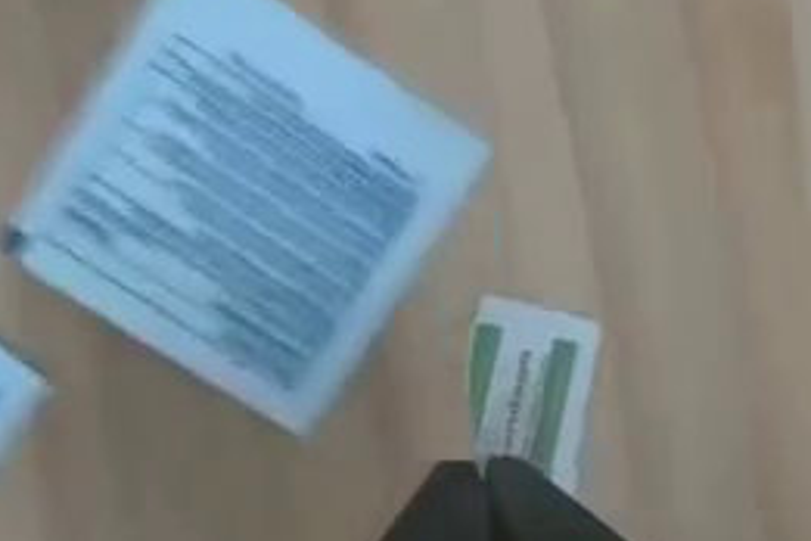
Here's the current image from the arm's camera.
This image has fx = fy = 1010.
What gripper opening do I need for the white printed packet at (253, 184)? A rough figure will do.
5 cm
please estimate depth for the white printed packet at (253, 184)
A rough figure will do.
14 cm
